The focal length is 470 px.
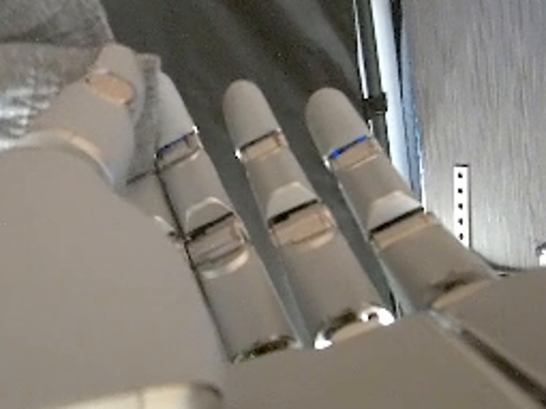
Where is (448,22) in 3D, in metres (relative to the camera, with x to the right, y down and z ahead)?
(0.451, -0.464, 1.582)

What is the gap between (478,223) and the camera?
1691 mm

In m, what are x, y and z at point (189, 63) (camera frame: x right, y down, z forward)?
(-0.102, -0.153, 0.566)

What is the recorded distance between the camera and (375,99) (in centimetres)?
73.3

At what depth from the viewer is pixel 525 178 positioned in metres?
1.599

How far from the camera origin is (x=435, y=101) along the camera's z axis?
1660 mm

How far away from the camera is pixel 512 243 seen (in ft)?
5.446

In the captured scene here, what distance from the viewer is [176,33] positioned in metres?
0.556

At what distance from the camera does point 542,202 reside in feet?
5.233

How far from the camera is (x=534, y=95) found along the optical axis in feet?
5.040

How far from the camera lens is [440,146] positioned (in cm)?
169.0
